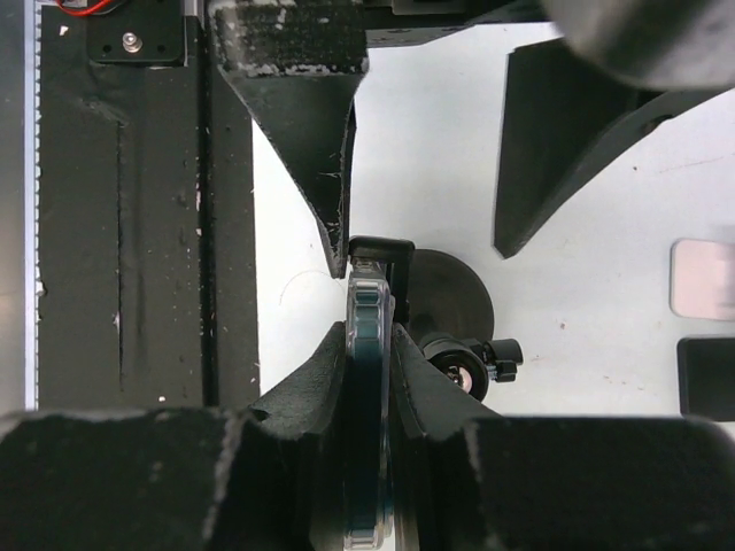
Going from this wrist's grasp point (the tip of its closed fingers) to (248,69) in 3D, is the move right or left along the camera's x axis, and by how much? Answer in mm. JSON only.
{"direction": "left", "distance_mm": 22}

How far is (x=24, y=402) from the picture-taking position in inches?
13.01

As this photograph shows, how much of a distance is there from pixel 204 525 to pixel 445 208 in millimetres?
350

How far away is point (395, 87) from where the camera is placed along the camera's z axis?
36.8cm

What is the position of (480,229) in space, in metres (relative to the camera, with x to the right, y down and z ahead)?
(0.088, -0.041, 0.367)

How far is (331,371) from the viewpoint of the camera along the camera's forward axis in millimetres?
99

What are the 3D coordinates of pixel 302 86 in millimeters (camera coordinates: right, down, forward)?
(-15, -40, 94)

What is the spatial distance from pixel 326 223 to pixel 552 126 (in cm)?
7.7

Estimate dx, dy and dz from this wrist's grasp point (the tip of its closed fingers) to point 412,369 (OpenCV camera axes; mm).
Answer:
(10, 3, -49)

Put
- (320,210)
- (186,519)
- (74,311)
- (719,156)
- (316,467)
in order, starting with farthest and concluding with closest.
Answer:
1. (719,156)
2. (74,311)
3. (320,210)
4. (316,467)
5. (186,519)

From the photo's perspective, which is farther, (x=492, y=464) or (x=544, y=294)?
(x=544, y=294)

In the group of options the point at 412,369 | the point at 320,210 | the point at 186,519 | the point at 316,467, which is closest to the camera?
the point at 186,519

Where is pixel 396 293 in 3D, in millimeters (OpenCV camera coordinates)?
(9, 5, 161)

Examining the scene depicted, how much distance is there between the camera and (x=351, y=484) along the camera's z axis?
0.348ft

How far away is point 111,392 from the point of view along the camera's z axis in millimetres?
333

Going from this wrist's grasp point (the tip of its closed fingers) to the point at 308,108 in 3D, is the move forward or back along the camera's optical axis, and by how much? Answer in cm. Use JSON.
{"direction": "back", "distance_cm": 4.9}

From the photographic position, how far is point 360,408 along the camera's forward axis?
107mm

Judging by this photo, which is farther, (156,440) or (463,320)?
(463,320)

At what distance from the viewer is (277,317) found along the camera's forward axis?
1.152 feet

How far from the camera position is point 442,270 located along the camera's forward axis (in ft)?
1.16

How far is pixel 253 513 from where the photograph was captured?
4.2 cm

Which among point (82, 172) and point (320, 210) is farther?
point (82, 172)

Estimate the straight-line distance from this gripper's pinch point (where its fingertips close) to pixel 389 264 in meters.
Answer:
0.03

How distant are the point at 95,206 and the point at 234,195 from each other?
0.10 m

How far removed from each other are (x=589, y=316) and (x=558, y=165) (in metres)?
0.27

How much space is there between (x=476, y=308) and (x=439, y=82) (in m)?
0.19

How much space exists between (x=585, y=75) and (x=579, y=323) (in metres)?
0.29
